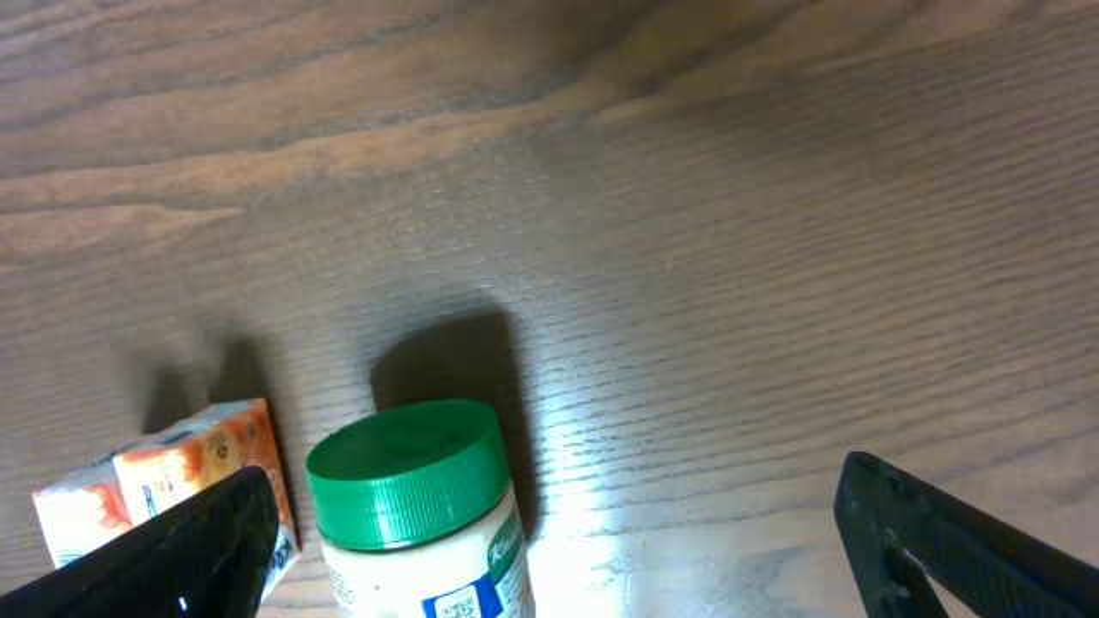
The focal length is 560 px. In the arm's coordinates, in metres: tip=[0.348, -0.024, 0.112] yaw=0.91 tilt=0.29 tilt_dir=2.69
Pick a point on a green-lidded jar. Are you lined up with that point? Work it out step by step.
Green-lidded jar: pixel (412, 490)
Where the gripper would land: (565, 352)
Error right in the image ≈ -0.043 m
Error up in the image ≈ -0.028 m
Image right, in the arm's axes = (cos(yaw), sin(yaw)) = (cos(0.91), sin(0.91)) = (0.614, 0.790)
Image up, in the arm's axes = (-sin(yaw), cos(yaw)) = (-0.790, 0.614)
Move = error right × image right + error up × image up = -0.043 × (0.614, 0.790) + (-0.028) × (-0.790, 0.614) = (-0.004, -0.051) m
New position = tip + move = (0.348, -0.024) + (-0.004, -0.051) = (0.344, -0.075) m
Length of the move = √((-0.004)² + (-0.051)²) = 0.051 m
Lined up (within 0.02 m)? 0.051 ≥ 0.02, so no
